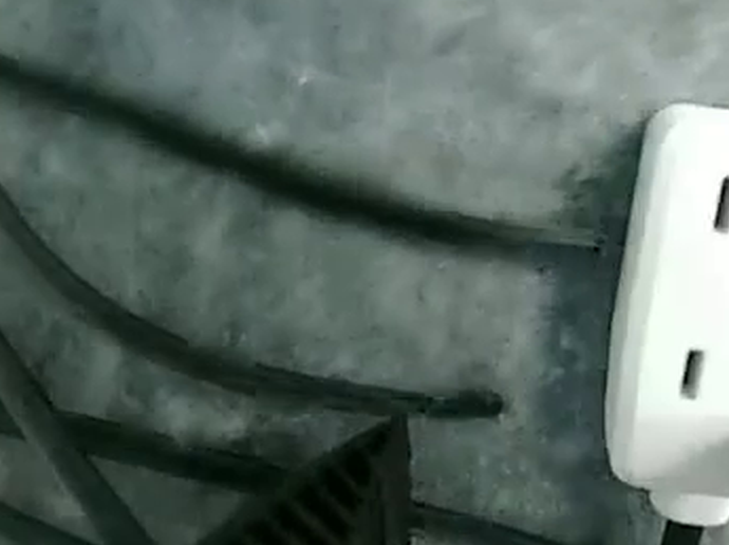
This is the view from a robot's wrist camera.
[request] distance from the spot at pixel (119, 377) to the spot at pixel (174, 402), in cm? Digits only.
[reply] 0.9
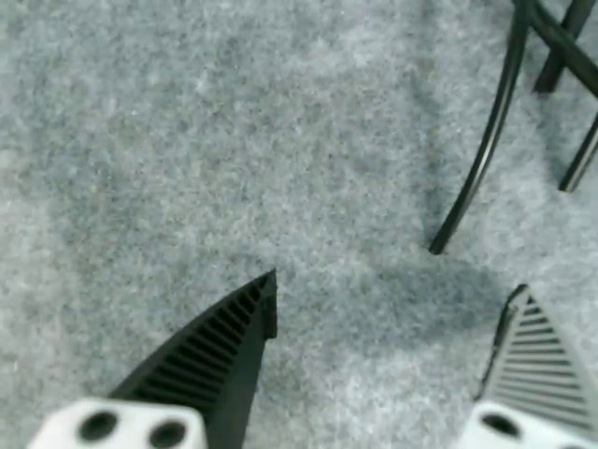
[request] distance from the spot at pixel (283, 96) to the spot at pixel (313, 184), in cm? Digits only.
[reply] 2.9
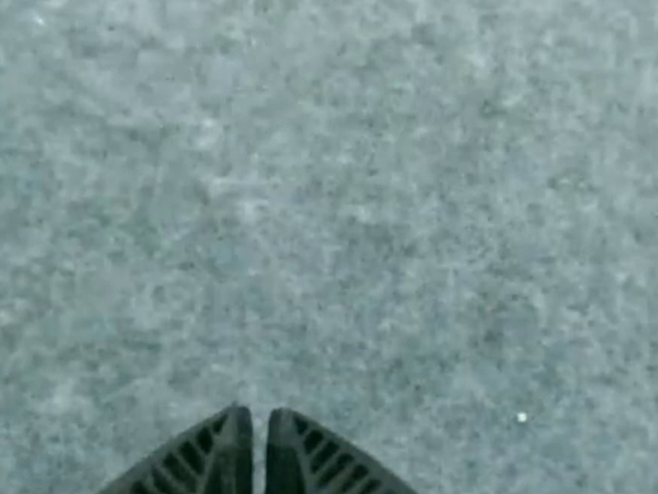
[request] distance from the spot at pixel (428, 86) to the spot at pixel (496, 164), in cm? Digits only.
[reply] 2.2
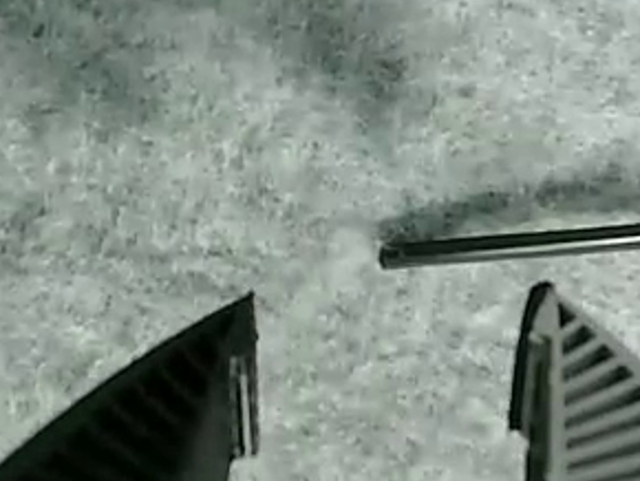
[request] distance from the spot at pixel (111, 82) to the spot at pixel (193, 36), in cm? Digits only.
[reply] 1.4
